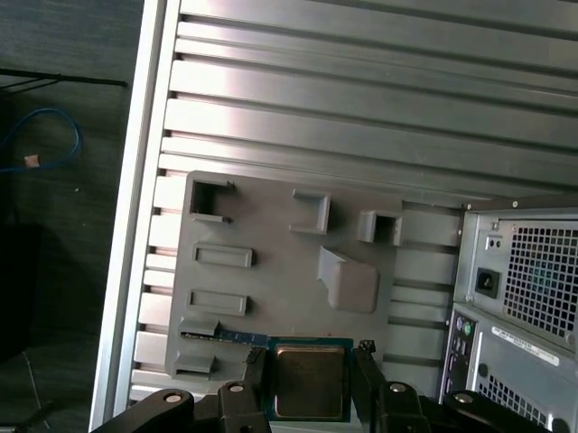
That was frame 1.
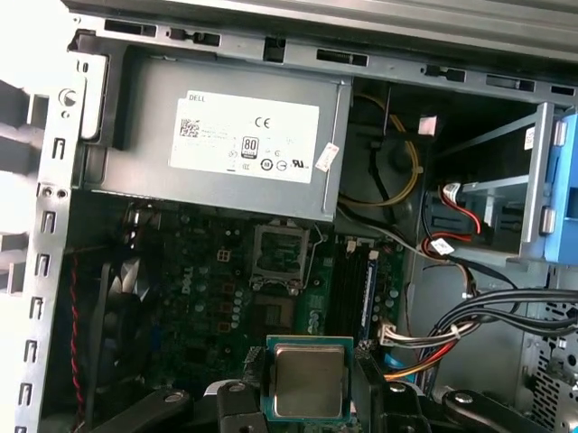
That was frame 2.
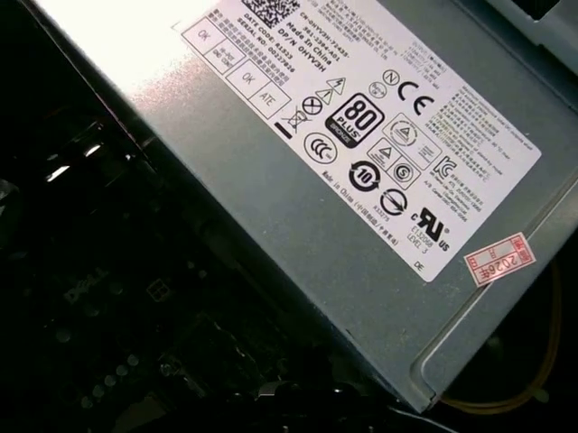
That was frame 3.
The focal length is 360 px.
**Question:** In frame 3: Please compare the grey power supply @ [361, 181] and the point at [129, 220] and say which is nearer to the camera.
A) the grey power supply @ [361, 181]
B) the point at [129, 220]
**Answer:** A

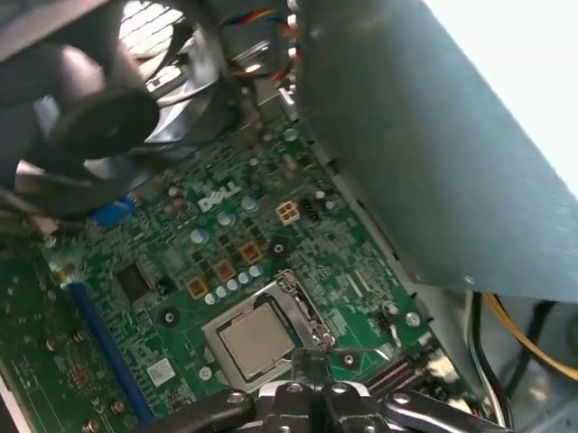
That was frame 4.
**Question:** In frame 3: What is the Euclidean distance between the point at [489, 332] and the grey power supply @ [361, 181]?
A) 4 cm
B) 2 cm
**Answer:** A

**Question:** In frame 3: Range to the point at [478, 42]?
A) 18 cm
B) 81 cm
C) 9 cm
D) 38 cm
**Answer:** C

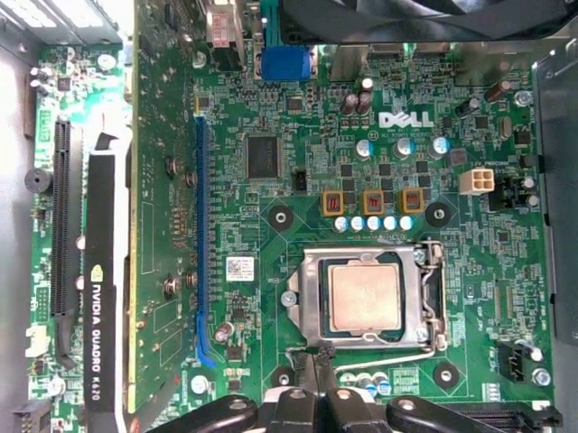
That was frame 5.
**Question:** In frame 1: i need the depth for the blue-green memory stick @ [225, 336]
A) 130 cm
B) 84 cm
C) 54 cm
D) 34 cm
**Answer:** D

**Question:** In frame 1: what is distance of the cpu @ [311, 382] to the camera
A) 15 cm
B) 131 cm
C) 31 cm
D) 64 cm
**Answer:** A

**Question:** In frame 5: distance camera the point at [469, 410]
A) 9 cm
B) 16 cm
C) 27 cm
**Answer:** B

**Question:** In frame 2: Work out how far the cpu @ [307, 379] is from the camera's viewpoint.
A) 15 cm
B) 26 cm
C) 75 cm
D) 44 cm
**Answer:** A

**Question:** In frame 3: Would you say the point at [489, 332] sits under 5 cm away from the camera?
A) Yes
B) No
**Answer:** B

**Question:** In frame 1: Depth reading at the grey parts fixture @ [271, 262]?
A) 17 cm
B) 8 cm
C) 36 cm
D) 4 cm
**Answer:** C

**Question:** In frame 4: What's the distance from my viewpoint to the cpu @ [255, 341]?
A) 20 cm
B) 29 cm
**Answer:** A

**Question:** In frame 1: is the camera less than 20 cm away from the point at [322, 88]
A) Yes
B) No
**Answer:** B

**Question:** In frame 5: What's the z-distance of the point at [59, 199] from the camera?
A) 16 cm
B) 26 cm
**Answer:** A

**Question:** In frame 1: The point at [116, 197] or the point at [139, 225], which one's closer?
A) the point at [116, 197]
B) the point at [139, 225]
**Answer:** B

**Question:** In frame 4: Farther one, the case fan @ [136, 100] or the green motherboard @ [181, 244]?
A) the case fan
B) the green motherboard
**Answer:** B

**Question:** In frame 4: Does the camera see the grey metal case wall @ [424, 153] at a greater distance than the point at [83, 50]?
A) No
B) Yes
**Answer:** B

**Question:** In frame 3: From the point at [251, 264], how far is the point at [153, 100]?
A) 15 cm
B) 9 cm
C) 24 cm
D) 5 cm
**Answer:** A

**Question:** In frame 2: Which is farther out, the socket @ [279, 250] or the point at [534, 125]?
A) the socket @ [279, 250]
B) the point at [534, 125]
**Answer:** A

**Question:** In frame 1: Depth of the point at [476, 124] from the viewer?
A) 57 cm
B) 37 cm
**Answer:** B

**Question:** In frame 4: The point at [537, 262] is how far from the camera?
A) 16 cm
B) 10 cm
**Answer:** B

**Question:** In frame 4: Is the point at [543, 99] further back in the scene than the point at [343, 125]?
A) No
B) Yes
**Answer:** A

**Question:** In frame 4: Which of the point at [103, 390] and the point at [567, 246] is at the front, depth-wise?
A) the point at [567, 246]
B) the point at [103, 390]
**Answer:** A

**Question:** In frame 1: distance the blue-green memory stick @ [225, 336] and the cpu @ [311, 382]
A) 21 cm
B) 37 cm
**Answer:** A

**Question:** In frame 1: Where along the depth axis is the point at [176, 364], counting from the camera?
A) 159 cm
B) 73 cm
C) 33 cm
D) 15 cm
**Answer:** C

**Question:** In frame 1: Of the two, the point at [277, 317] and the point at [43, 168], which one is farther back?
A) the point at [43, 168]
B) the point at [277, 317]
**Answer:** A

